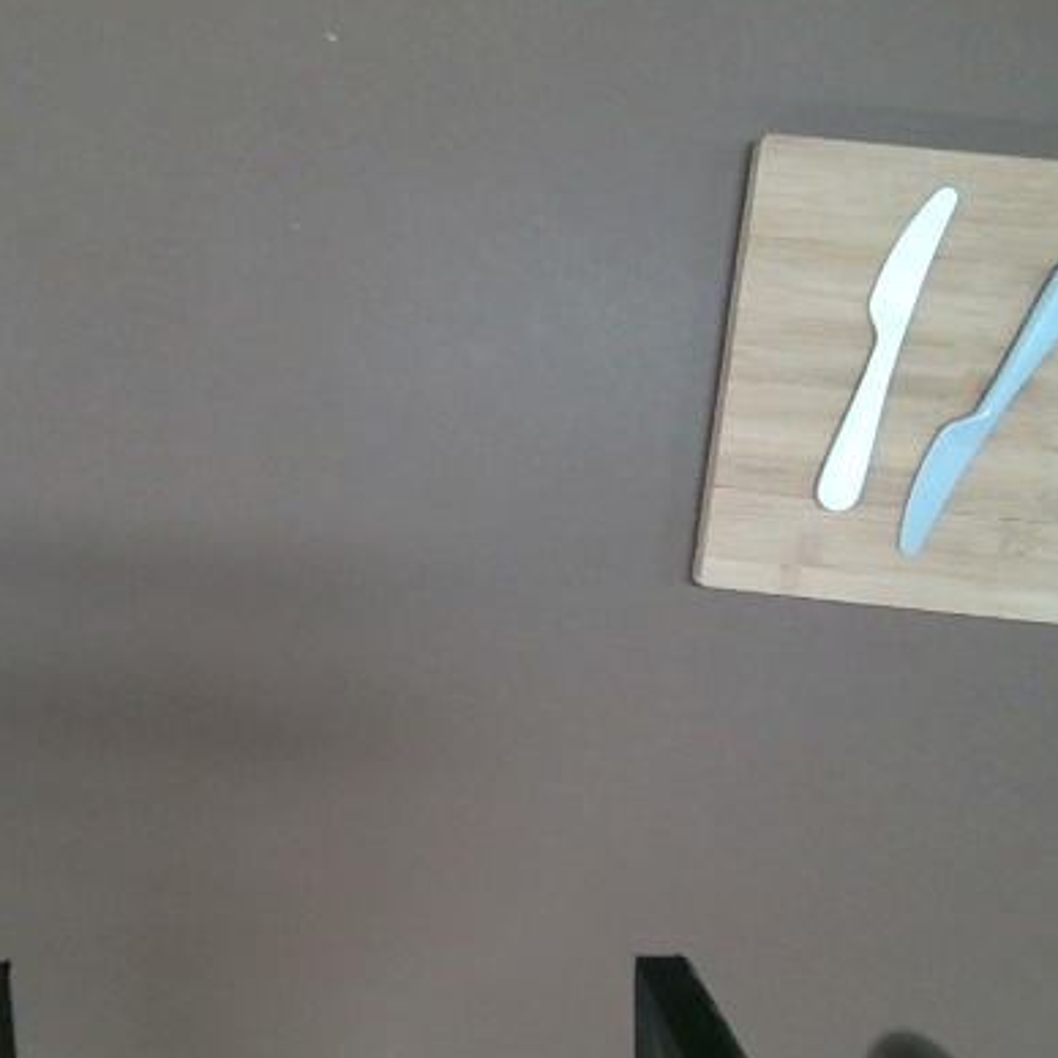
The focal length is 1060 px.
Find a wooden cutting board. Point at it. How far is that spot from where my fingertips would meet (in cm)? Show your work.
Where the fingertips would meet: at (323, 974), depth ≈ 16.4 cm
Wooden cutting board: at (1056, 533), depth ≈ 56.6 cm
Ahead = object depth − fingertip depth = 56.6 − 16.4 = 40.2 cm
Right of the fingertips ≈ 37.0 cm
Down from the fingertips ≈ -9.1 cm
Straight-line distance = √(ahead² + right² + down²) = √(40.2² + 37.0² + (-9.1)²) = 55.4 cm
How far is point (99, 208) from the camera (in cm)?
57.2
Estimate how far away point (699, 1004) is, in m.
0.130
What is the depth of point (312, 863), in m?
0.625
